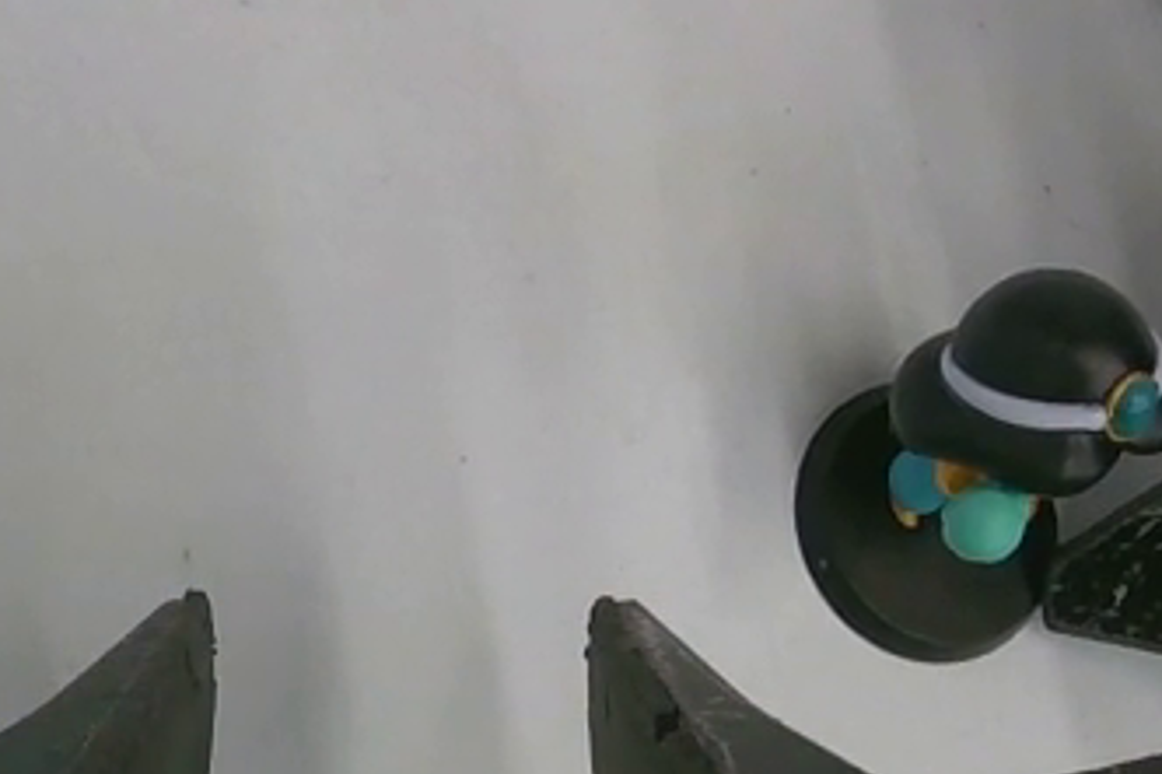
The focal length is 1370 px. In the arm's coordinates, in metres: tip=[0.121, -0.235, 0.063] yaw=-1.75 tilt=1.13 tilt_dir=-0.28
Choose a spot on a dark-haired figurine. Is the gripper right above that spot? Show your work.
Dark-haired figurine: at (932, 481)
Spot straight below the gripper: (321, 683)
Error right in the picture ≈ 0.084 m
Error up in the picture ≈ 0.027 m
Picture right, in the arm's axes = (cos(yaw), sin(yaw)) = (cos(-1.75), sin(-1.75)) = (-0.178, -0.984)
Picture up, in the arm's axes = (-sin(yaw), cos(yaw)) = (0.984, -0.178)
Move = error right × picture right + error up × picture up = 0.084 × (-0.178, -0.984) + 0.027 × (0.984, -0.178) = (0.012, -0.087) m
Target = tip + move = (0.121, -0.235) + (0.012, -0.087) = (0.133, -0.322) m
Length of the move = √(0.012² + (-0.087)²) = 0.088 m
Lined up (within 0.02 m)? 0.088 ≥ 0.02, so no
